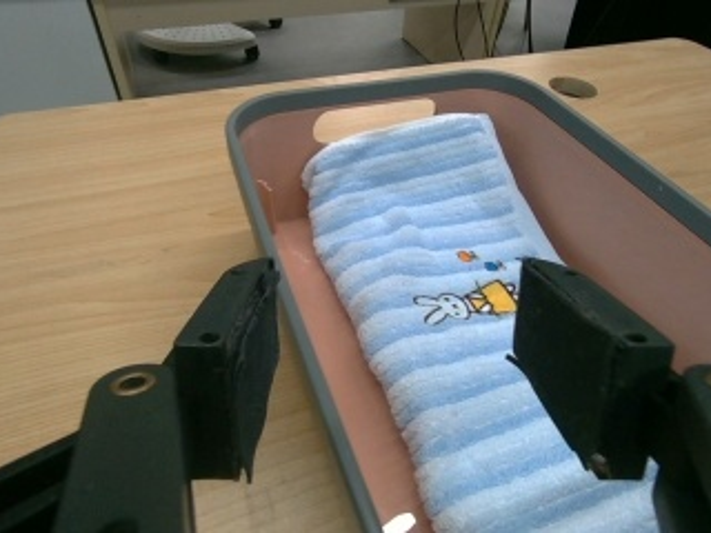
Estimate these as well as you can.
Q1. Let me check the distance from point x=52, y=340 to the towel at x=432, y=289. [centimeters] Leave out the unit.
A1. 20

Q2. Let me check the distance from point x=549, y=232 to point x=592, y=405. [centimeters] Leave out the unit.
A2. 25

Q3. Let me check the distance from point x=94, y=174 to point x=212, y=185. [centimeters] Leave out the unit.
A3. 9

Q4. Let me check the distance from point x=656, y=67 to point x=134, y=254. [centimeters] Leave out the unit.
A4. 59

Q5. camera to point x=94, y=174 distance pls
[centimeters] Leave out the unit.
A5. 35

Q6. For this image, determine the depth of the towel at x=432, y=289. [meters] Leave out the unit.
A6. 0.26

